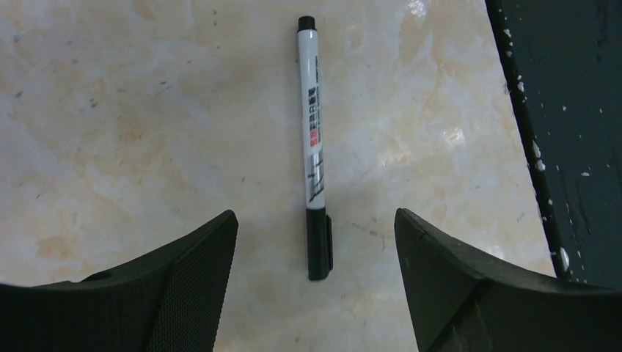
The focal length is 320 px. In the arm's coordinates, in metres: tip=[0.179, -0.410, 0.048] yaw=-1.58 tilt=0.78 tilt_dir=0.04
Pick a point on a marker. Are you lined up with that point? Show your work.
Marker: at (318, 221)
Spot straight below the gripper: (318, 206)
Offset right in the image ≈ 0.000 m
Offset up in the image ≈ -0.008 m
Image right, in the arm's axes = (cos(yaw), sin(yaw)) = (cos(-1.58), sin(-1.58)) = (-0.009, -1.000)
Image up, in the arm's axes = (-sin(yaw), cos(yaw)) = (1.000, -0.009)
Move = offset right × image right + offset up × image up = 0.000 × (-0.009, -1.000) + (-0.008) × (1.000, -0.009) = (-0.008, 0.000) m
Target = tip + move = (0.179, -0.410) + (-0.008, 0.000) = (0.171, -0.410) m
Distance to move = √((-0.008)² + 0.000²) = 0.008 m
Lined up (within 0.02 m)? 0.008 < 0.02, so yes
